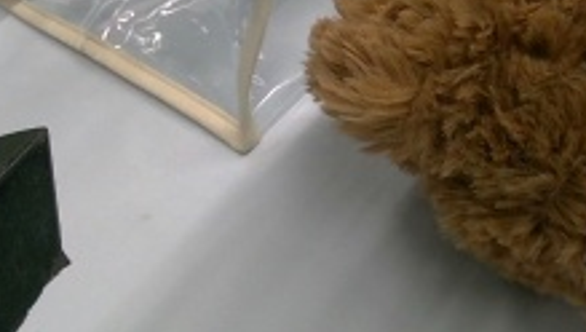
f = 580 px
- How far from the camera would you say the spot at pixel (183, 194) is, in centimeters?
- Approximately 24.5 cm
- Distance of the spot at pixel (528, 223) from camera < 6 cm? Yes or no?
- No
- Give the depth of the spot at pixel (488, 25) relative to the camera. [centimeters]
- Approximately 13.2 cm
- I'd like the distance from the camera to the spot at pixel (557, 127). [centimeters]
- Approximately 12.7 cm
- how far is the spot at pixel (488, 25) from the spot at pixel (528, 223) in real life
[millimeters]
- Approximately 50 mm
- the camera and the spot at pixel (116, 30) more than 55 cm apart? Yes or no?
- No
